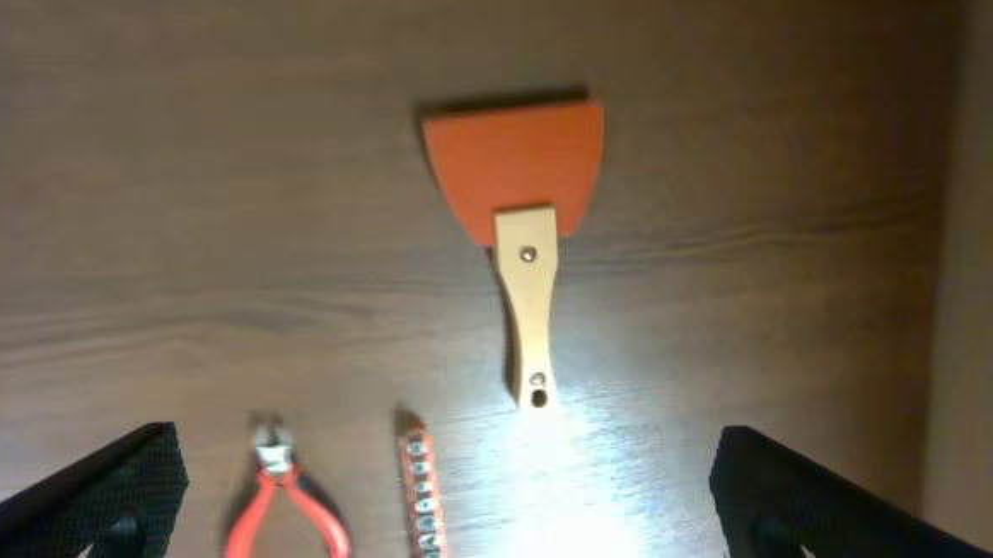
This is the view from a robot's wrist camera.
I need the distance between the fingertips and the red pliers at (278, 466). 10.2in
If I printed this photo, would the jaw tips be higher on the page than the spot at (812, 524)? yes
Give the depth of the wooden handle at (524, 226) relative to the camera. 12.0in
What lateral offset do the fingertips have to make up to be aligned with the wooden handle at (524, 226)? 1.7in right
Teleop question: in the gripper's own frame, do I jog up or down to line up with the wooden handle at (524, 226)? down
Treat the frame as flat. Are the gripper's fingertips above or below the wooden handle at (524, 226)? below
